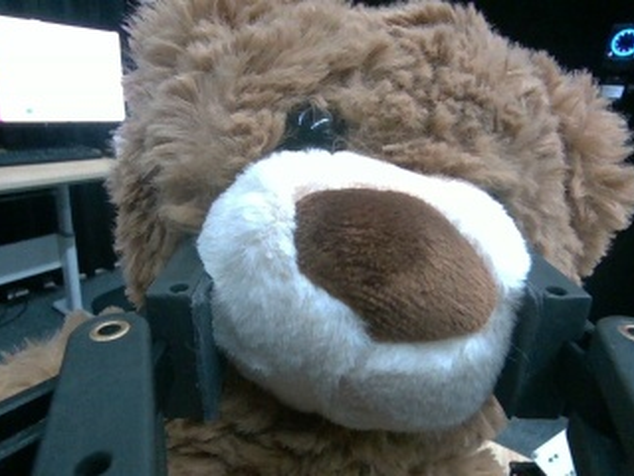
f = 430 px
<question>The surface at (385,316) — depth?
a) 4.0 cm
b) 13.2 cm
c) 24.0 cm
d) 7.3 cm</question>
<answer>d</answer>
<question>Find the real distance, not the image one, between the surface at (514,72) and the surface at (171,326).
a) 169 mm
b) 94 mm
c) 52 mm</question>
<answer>b</answer>
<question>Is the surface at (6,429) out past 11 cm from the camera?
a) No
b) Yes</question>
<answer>a</answer>
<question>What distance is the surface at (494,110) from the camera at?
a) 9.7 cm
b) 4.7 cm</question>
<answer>a</answer>
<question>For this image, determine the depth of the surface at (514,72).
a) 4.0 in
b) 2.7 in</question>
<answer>a</answer>
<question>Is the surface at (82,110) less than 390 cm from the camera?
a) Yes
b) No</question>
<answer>a</answer>
